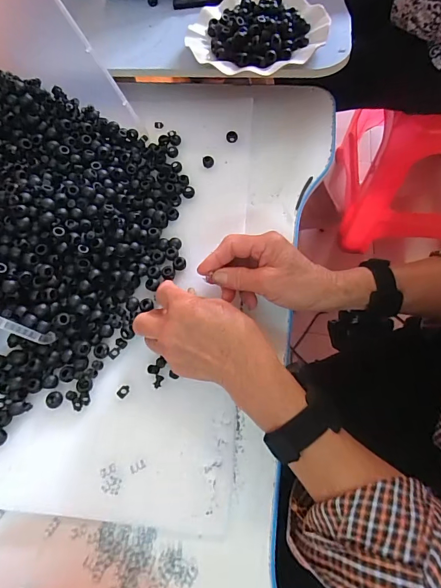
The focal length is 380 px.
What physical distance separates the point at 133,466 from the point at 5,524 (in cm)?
12.7

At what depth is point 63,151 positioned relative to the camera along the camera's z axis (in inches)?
17.05

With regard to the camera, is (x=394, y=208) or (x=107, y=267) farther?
(x=394, y=208)

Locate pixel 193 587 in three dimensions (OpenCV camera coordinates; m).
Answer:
(-0.022, 0.234, 0.359)

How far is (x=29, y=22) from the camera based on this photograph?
0.370 m

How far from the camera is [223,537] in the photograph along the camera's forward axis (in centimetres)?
36.5

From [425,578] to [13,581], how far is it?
334 mm

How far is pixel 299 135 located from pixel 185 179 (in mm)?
173

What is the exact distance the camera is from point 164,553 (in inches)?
14.53

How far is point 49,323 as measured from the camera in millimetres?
405

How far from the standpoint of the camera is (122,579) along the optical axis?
0.367 m

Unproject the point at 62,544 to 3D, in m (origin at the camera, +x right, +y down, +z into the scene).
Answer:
(-0.139, 0.214, 0.382)

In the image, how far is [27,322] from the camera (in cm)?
39.6

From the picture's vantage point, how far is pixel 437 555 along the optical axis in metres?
0.273

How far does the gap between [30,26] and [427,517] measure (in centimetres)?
57.7

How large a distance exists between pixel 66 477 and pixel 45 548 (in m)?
0.057

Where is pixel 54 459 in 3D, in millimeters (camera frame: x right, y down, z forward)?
(-156, 149, 395)

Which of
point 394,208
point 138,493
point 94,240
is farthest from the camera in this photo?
point 394,208

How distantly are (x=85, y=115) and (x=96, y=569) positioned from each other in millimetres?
473

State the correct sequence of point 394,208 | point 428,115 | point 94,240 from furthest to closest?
point 394,208 → point 428,115 → point 94,240

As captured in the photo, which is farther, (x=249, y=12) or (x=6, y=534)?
(x=249, y=12)

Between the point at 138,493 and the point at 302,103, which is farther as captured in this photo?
the point at 302,103

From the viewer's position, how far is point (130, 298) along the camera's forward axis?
16.85 inches
